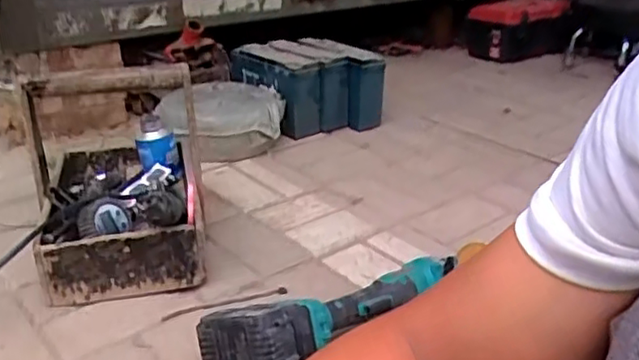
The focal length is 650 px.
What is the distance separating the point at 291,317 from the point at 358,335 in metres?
0.376

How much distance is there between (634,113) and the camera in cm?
23.2

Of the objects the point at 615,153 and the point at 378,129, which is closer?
the point at 615,153

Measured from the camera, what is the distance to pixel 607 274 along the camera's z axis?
0.800 ft

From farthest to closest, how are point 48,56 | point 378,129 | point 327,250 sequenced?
point 378,129, point 48,56, point 327,250

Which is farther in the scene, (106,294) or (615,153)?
(106,294)

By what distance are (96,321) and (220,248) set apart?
0.237 metres

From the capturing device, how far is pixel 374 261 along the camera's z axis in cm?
100.5

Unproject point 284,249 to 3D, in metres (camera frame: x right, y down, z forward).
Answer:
(-0.057, 0.112, 1.045)

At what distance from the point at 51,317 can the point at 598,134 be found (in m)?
0.794

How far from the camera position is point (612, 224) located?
24.2cm

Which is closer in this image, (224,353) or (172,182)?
(224,353)

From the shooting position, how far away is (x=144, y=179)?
1045 mm

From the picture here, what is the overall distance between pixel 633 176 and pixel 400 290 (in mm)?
611

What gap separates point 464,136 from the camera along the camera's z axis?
1.564 metres

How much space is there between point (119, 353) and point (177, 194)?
332mm

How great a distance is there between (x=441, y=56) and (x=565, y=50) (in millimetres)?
407

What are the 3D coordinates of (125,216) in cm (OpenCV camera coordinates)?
(-28.0, 5.2, 93.2)

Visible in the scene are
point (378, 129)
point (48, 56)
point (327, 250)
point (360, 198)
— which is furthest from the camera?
point (378, 129)

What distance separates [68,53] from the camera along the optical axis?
139.3cm

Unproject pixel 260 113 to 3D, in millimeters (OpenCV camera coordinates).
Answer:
(-129, -147, 1415)

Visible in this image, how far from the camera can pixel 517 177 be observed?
1.330m

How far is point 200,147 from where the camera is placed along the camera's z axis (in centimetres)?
132.4
